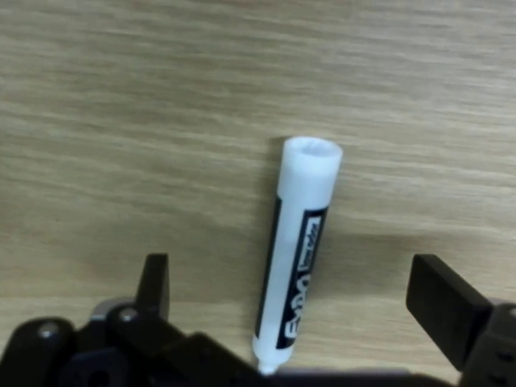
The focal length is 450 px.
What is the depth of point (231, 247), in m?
0.172
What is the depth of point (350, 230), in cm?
16.6
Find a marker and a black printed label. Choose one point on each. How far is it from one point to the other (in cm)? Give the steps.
Marker: at (312, 156), depth ≈ 13.5 cm
Black printed label: at (312, 227), depth ≈ 14.5 cm
Gap in the image plane ≈ 2.2 cm
Depth gap = 14.5 − 13.5 = 1.0 cm
Total distance = √(gap in the image plane² + depth gap²) = √(2.2² + 1.0²) = 2.4 cm
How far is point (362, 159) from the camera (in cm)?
15.2
